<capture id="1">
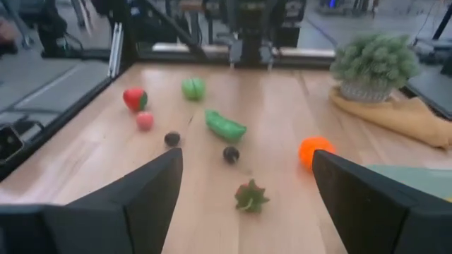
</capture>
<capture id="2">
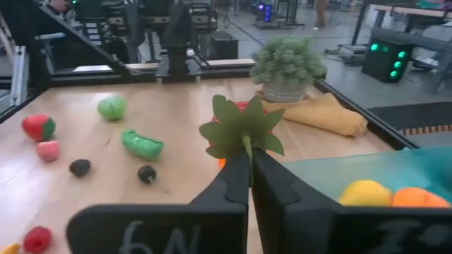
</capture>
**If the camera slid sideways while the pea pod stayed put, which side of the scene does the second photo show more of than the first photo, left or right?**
Right.

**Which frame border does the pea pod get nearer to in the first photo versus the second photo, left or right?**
Right.

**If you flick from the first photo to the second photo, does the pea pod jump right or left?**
Left.

